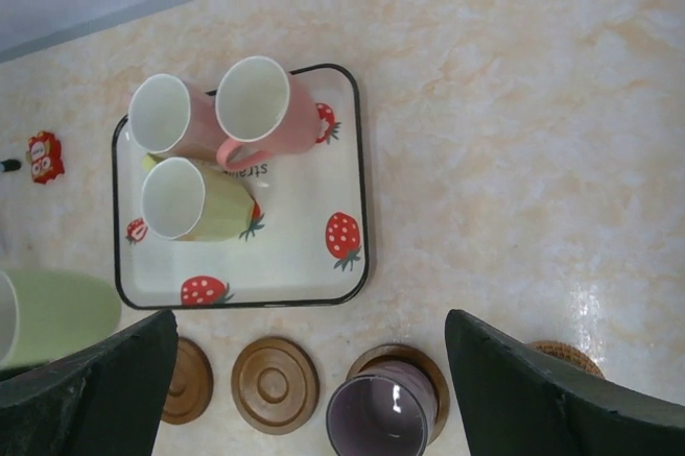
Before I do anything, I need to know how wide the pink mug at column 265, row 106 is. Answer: 93 millimetres
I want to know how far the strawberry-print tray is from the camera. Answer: 521 millimetres
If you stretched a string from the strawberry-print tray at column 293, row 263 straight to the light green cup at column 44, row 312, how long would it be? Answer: 252 millimetres
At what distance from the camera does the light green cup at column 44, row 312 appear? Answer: 362 millimetres
